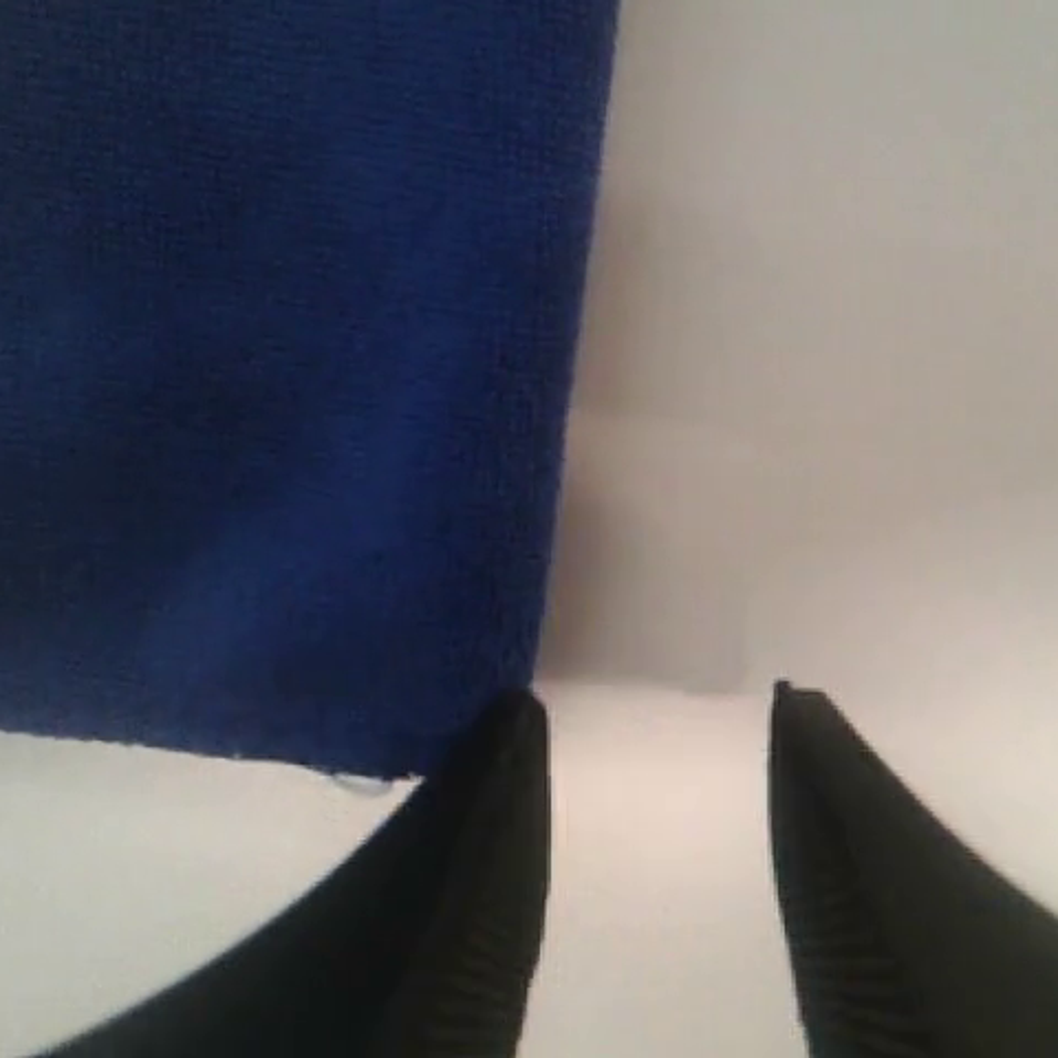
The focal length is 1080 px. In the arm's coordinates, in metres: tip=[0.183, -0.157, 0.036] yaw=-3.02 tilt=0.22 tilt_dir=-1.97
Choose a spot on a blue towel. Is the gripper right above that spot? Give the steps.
Blue towel: at (263, 241)
Going straight down, the gripper lands at: (641, 706)
Offset right in the image ≈ -0.042 m
Offset up in the image ≈ 0.058 m
Image right, in the arm's axes = (cos(yaw), sin(yaw)) = (cos(-3.02), sin(-3.02)) = (-0.993, -0.121)
Image up, in the arm's axes = (-sin(yaw), cos(yaw)) = (0.121, -0.993)
Move = offset right × image right + offset up × image up = -0.042 × (-0.993, -0.121) + 0.058 × (0.121, -0.993) = (0.049, -0.053) m
New position = tip + move = (0.183, -0.157) + (0.049, -0.053) = (0.232, -0.210) m
Length of the move = √(0.049² + (-0.053)²) = 0.072 m
Lined up (within 0.02 m)? 0.072 ≥ 0.02, so no
